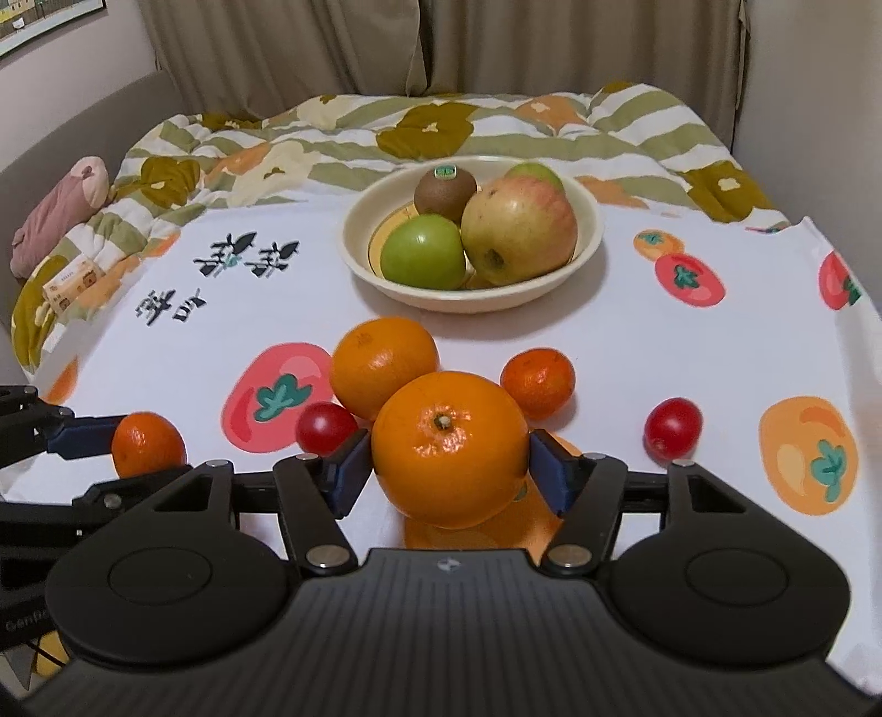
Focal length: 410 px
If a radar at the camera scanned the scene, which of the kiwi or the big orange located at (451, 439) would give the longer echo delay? the kiwi
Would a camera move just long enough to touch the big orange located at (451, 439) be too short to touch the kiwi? yes
